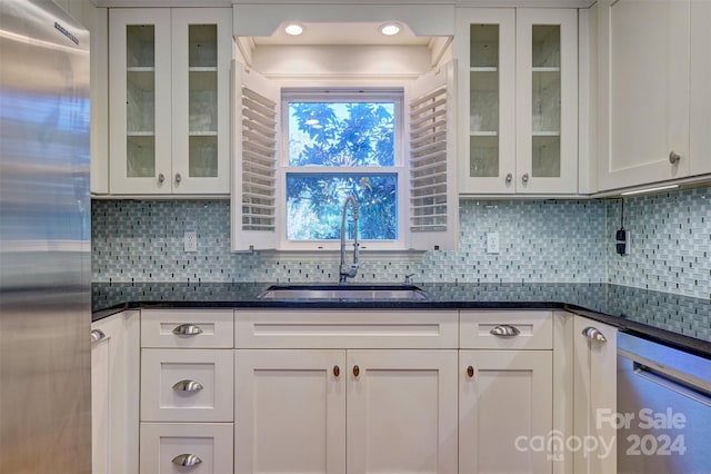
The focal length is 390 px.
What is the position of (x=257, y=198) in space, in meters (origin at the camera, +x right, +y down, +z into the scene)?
(-0.49, -0.19, 1.95)

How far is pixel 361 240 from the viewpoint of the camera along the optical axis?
7.27ft

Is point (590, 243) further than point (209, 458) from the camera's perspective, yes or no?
Yes

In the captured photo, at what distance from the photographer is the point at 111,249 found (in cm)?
215

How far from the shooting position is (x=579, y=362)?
152 cm

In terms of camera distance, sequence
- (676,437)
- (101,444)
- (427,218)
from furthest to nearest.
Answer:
1. (427,218)
2. (101,444)
3. (676,437)

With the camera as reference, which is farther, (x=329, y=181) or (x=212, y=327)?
(x=329, y=181)

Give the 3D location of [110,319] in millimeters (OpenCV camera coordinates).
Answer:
(-928, 314, 1479)

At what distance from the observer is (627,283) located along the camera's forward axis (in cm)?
202

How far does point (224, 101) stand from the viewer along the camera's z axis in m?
1.86

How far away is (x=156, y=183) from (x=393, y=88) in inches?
53.0

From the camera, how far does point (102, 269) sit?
214cm

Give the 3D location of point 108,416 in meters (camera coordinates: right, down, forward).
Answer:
(-0.97, 0.70, 1.53)

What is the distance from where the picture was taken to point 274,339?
1581mm

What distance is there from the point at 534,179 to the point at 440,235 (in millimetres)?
535

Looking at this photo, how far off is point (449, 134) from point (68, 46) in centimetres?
141

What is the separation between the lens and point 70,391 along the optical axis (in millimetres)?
1003

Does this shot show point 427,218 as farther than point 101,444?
Yes

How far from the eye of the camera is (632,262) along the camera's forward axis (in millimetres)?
1983

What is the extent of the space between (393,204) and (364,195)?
0.57 feet

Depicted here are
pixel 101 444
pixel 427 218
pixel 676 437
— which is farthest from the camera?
pixel 427 218

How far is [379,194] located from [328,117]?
532 mm

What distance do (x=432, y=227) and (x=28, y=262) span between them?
4.99 feet
